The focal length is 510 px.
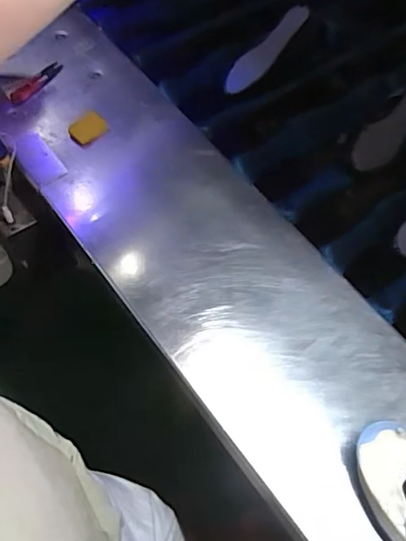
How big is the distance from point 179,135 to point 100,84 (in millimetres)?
160

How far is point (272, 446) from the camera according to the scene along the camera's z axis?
834 mm

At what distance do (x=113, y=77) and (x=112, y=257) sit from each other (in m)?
0.317

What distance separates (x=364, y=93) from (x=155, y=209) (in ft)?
1.347

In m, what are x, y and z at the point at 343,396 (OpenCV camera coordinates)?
(0.156, 0.140, 0.568)

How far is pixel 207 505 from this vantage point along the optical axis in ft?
2.697

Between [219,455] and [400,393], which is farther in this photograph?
[219,455]

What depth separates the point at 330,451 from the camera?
33.70 inches

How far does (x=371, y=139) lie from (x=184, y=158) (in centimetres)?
27.2

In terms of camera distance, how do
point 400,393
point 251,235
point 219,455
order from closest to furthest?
point 400,393 → point 251,235 → point 219,455

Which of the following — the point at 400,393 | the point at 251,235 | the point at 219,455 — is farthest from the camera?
the point at 219,455

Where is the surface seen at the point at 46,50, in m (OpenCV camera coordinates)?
(-0.242, -0.339, 0.809)

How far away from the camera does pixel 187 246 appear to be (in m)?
0.661

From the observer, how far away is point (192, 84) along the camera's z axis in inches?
34.72

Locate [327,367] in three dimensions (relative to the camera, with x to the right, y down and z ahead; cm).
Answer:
(14.2, 11.1, 58.5)

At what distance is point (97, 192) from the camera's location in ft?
2.318

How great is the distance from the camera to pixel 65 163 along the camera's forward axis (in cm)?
72.2

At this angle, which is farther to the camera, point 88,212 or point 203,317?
point 88,212

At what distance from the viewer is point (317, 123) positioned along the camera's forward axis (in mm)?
827

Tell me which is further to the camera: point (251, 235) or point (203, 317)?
point (251, 235)

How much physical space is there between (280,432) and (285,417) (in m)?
0.028

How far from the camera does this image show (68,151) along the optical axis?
0.735m

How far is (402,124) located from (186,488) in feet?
2.138
